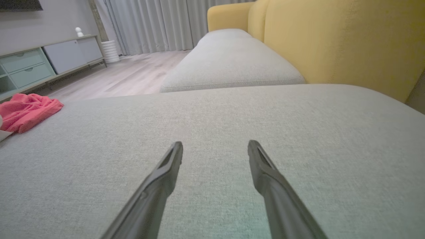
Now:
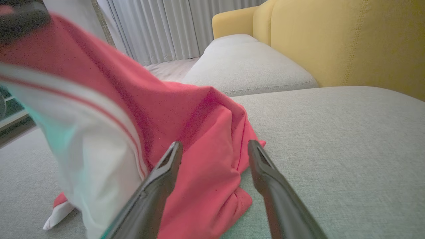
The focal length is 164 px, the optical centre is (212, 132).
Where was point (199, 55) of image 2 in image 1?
[192, 48]
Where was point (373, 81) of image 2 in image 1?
[357, 81]
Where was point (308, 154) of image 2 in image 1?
[287, 142]
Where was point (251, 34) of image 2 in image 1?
[246, 29]
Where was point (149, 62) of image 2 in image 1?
[140, 51]
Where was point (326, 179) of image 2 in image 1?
[301, 164]
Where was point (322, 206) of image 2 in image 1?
[295, 188]
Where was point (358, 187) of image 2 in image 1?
[329, 172]
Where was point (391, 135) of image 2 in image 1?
[365, 128]
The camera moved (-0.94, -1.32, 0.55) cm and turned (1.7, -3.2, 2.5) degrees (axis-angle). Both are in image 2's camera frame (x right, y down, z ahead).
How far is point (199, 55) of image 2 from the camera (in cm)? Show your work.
Match in image 1: (192, 48)
Lens distortion: small
Without the rotation = (192, 48) rotated by (-1.7, 3.2, -2.5) degrees = (198, 55)
Shift in x = 198 - 199 = -1 px, too small to triangulate
Depth ≈ 351.6 cm
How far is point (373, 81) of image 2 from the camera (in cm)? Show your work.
Match in image 1: (357, 81)
Lens distortion: too large to triangulate
Depth ≈ 46.1 cm
